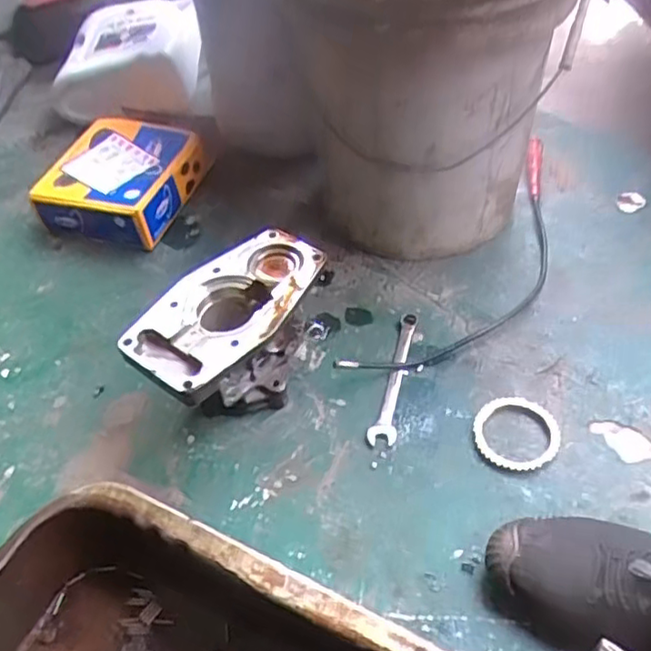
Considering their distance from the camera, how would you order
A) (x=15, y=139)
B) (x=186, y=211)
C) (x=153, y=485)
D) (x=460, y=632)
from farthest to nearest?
(x=15, y=139) > (x=186, y=211) > (x=153, y=485) > (x=460, y=632)

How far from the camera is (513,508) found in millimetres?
577

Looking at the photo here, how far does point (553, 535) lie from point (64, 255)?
645 mm

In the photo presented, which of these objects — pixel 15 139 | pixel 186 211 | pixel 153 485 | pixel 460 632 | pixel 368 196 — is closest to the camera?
pixel 460 632

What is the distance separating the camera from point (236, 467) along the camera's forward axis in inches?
24.41

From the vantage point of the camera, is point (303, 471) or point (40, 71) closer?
point (303, 471)

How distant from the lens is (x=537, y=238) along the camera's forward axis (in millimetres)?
777

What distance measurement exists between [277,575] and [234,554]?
35 mm

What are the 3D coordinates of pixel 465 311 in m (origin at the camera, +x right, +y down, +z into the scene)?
(0.155, -0.016, 0.724)

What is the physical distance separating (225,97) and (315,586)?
0.657m

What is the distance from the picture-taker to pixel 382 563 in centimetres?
56.0

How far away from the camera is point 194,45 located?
91.1 centimetres

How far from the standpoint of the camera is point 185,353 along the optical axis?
0.582 metres

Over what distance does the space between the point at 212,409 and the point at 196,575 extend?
0.634 ft

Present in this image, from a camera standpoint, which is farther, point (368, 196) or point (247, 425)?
point (368, 196)

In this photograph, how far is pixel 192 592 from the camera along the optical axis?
1.628 feet

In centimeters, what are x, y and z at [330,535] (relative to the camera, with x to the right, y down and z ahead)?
(0.4, 18.6, 57.7)

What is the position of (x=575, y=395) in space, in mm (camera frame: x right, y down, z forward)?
(250, 70, 653)

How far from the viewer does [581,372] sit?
668mm

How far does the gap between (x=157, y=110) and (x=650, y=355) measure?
718 millimetres

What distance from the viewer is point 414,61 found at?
1.776 feet

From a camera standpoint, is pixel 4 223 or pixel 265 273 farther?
pixel 4 223

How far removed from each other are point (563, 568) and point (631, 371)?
254mm
